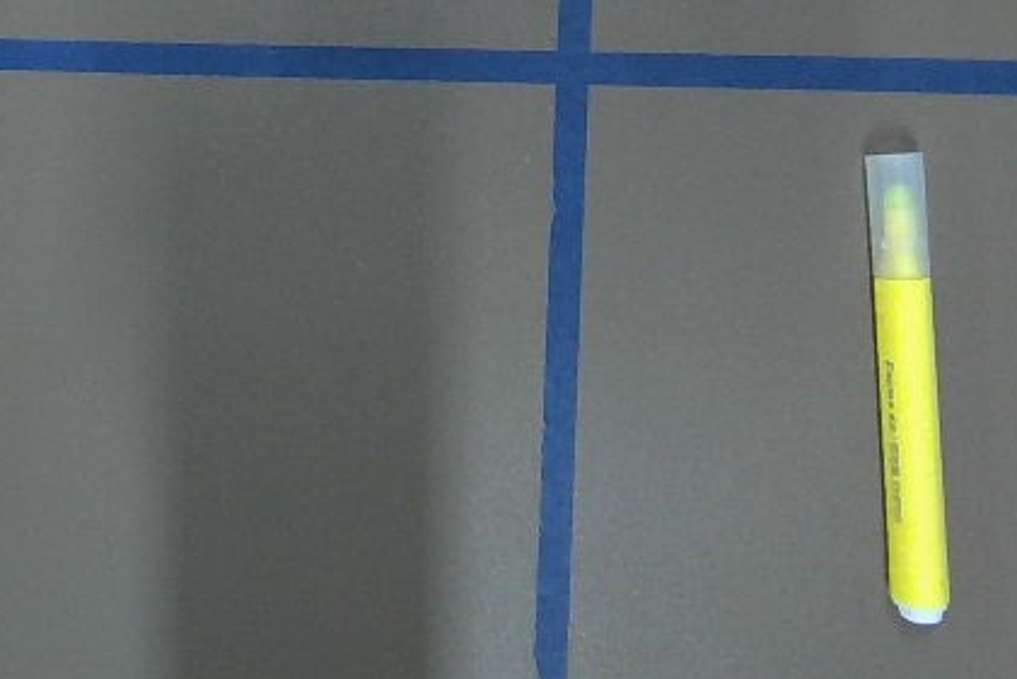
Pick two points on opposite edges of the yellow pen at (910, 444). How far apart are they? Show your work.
Physical size ≈ 13.4 cm
Endpoints: (893, 155), (921, 623)
Apparent size = √((921 − 893)² + (623 − 155)²) = 469 px
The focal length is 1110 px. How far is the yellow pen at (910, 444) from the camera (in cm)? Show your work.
Distance from the camera = focal length × physical size / apparent size = 1110 × 13.4 / 469 = 31.7 cm
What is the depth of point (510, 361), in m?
0.34
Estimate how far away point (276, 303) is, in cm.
35.1
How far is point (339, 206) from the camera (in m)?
0.35
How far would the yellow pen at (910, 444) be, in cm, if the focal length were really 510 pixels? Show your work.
Distance from the camera = focal length × physical size / apparent size = 510 × 13.4 / 469 = 14.6 cm
